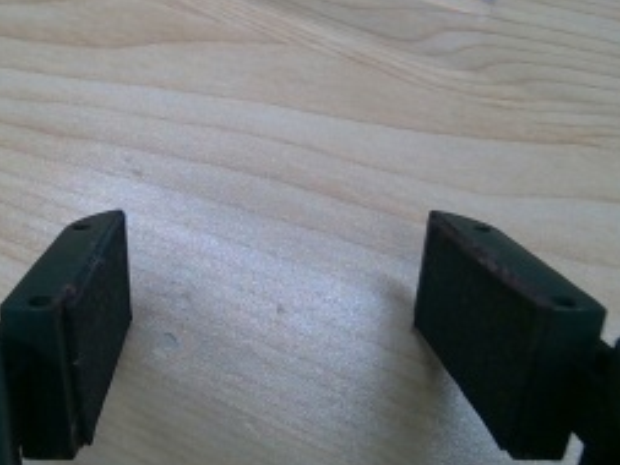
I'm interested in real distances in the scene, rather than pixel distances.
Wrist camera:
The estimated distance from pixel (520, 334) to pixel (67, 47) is 5.2 inches.
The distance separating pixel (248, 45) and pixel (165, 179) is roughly 1.9 inches.
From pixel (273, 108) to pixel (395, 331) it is 2.5 inches.
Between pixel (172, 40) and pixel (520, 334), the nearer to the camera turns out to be pixel (520, 334).
